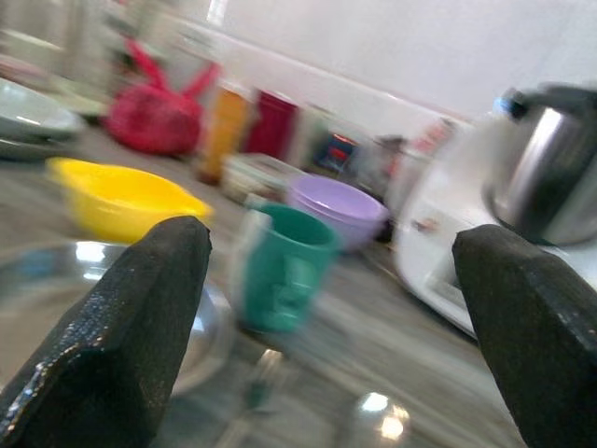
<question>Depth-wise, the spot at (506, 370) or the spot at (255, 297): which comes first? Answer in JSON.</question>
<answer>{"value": "spot at (506, 370)"}</answer>
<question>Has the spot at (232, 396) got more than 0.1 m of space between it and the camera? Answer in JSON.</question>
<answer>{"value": true}</answer>
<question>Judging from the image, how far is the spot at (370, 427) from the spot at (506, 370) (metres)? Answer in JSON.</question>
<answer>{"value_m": 0.214}</answer>
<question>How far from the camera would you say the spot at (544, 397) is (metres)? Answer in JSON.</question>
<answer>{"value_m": 0.067}</answer>
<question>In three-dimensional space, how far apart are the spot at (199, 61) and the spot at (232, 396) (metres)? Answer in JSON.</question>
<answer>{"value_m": 0.814}</answer>
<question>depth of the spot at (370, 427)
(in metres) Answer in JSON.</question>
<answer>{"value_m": 0.259}</answer>
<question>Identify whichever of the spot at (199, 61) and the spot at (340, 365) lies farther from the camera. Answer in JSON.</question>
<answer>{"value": "spot at (199, 61)"}</answer>
